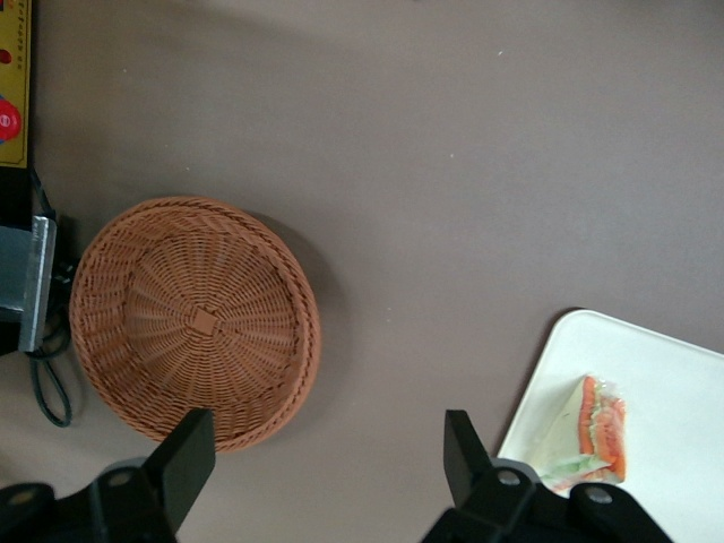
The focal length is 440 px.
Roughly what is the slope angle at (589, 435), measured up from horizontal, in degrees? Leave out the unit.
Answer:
70
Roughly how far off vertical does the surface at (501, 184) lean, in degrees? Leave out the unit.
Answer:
90
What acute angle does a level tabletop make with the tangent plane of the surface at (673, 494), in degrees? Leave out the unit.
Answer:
0
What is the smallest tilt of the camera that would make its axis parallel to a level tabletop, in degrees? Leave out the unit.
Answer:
79
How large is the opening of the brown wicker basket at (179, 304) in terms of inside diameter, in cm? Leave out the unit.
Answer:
27.2
